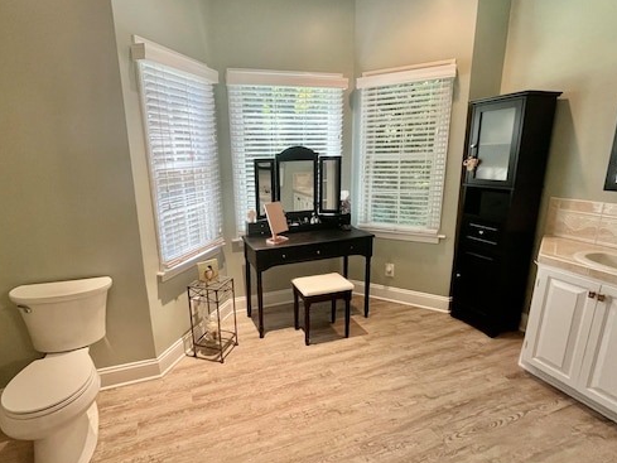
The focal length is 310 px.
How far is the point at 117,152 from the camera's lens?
5.58 feet

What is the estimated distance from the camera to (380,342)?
8.46 feet

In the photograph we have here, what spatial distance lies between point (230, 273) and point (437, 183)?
2007mm

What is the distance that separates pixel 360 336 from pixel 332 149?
1715mm

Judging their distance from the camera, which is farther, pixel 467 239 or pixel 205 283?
pixel 467 239

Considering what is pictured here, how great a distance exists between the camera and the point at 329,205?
3035mm

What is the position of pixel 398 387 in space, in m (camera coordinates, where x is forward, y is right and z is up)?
(2.09, 0.56, -1.02)

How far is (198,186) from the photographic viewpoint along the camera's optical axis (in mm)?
2343

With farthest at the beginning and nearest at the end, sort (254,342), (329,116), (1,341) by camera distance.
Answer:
(329,116) → (254,342) → (1,341)

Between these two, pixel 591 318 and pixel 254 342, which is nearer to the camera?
pixel 591 318

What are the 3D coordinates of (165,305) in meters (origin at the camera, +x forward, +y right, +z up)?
(2.10, -1.02, -0.53)

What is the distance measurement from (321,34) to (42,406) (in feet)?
10.5

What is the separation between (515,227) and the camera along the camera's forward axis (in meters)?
2.50

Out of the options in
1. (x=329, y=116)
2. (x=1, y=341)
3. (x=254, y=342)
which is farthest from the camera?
(x=329, y=116)

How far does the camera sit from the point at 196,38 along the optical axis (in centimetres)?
226

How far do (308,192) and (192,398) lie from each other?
6.21 ft

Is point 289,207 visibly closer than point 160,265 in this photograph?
No

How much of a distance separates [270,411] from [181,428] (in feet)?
1.69

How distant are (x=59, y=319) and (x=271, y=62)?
2453 millimetres

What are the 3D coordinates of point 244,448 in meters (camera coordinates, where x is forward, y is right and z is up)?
(1.60, -0.35, -1.14)

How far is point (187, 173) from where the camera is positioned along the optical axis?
7.25ft

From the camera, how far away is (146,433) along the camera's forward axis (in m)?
1.64

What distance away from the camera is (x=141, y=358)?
2.00 m
